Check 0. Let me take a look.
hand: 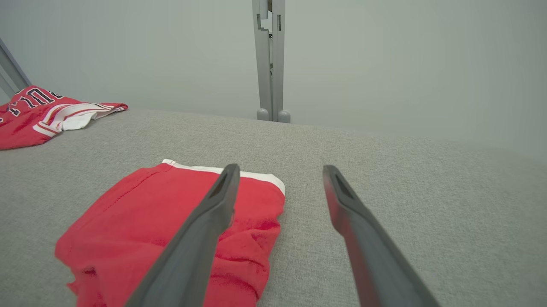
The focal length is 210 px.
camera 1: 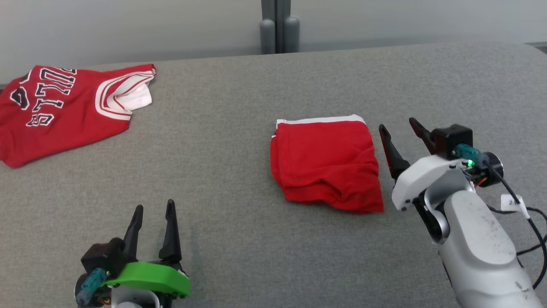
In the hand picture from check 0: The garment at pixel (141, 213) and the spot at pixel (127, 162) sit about 156 mm from each other.
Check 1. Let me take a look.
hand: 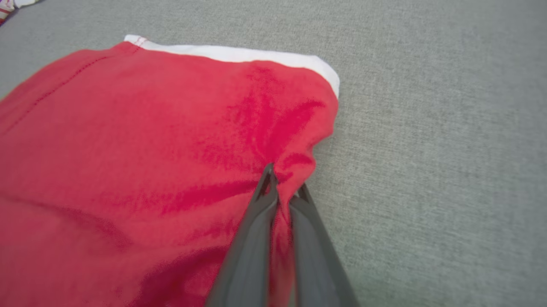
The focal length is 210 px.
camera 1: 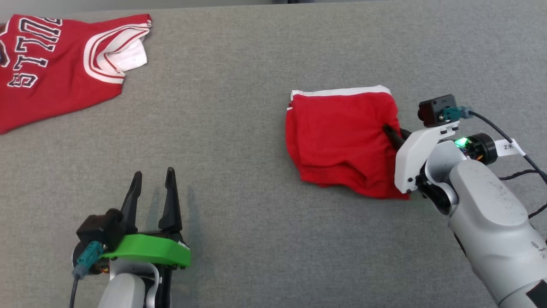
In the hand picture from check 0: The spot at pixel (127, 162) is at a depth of 293 mm.
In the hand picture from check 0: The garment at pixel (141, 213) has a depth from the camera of 175 mm.
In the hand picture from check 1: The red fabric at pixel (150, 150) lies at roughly 123 mm from the camera.
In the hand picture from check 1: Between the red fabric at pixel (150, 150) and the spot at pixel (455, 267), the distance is 165 mm.
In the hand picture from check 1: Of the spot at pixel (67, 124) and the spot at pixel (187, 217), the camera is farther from the spot at pixel (67, 124).
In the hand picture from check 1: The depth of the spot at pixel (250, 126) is 120 mm.
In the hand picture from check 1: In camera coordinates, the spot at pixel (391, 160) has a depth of 110 mm.
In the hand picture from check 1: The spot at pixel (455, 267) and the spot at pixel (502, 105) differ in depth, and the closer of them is the spot at pixel (455, 267).
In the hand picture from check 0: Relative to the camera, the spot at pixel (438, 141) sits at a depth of 346 mm.
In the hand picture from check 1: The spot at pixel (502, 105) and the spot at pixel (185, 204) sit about 187 mm from each other.
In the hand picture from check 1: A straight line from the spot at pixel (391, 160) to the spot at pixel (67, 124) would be 200 mm long.
